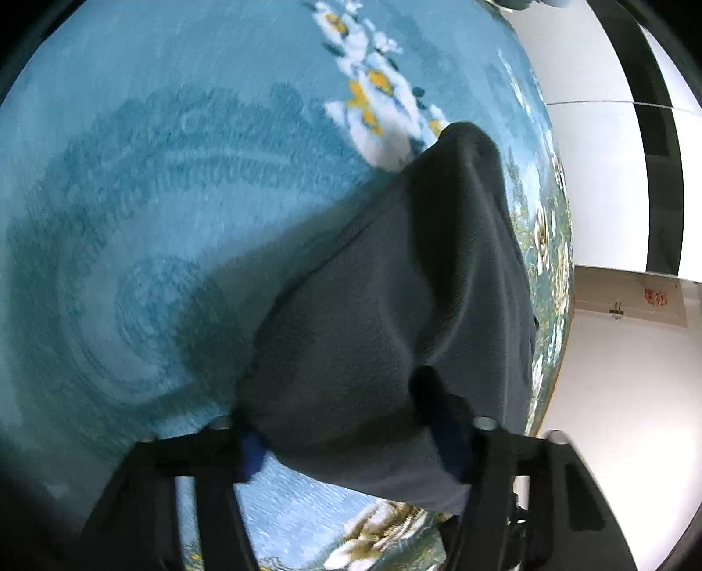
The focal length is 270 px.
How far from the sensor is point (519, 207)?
34.4 centimetres

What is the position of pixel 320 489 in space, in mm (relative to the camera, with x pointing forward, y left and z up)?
(150, 20, -127)

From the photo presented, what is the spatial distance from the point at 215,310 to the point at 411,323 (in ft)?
0.320

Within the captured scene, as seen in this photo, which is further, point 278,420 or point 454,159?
point 454,159

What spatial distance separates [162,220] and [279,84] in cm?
9.9

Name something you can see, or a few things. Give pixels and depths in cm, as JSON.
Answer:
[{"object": "blanket", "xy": [132, 198], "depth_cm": 7.9}]

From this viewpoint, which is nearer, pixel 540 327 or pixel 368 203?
pixel 368 203

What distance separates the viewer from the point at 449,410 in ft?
0.280

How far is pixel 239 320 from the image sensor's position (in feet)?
0.383

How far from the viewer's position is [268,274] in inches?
4.87

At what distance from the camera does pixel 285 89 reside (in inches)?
4.48

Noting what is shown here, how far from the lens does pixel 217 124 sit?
9.6 centimetres

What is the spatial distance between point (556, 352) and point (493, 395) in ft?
3.003

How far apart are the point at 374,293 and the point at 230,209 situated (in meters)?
0.080

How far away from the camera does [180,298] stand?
0.324ft

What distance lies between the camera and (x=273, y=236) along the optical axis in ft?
0.403

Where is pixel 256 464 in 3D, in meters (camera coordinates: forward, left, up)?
(0.077, 0.032, -0.056)

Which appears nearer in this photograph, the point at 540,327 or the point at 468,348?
the point at 468,348
